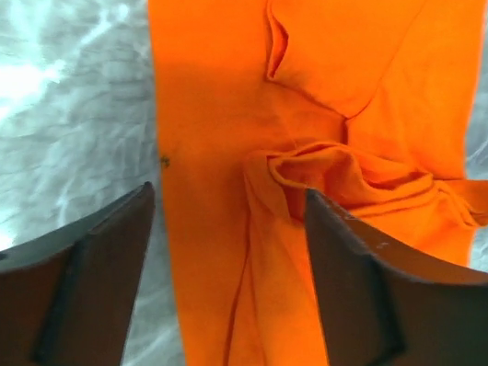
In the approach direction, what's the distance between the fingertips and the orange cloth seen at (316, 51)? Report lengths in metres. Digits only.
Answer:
0.085
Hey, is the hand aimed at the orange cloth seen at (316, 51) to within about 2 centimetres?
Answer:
no
